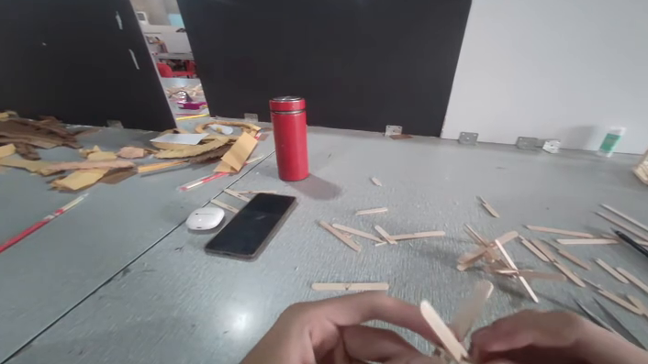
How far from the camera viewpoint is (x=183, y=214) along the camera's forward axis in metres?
0.547

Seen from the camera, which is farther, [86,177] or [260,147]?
[260,147]

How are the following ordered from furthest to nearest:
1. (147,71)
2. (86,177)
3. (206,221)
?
1. (147,71)
2. (86,177)
3. (206,221)

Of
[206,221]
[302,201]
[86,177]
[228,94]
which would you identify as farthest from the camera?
[228,94]

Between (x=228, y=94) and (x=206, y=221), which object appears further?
(x=228, y=94)

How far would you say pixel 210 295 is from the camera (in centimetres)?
40.0

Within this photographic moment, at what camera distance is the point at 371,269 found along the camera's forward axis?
424 millimetres

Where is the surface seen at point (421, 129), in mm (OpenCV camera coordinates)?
(294, -208, 858)

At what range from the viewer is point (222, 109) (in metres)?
1.037

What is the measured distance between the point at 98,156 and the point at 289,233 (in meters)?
0.564

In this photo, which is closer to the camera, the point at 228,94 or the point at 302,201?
the point at 302,201

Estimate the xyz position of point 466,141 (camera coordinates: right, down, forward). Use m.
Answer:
(0.423, -0.159, 0.841)

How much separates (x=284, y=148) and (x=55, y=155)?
60.4 centimetres

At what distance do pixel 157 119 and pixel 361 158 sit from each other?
0.626m

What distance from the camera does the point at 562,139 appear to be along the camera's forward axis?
2.529ft

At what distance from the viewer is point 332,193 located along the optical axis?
591mm

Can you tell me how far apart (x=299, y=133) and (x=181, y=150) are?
0.364 m

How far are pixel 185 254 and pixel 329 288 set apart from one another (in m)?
0.212

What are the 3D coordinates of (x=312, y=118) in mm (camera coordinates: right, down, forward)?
(-39, -278, 957)

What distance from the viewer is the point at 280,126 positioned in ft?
1.837

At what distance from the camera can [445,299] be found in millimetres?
381

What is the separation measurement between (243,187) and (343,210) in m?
0.217

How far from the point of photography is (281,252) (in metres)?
0.458
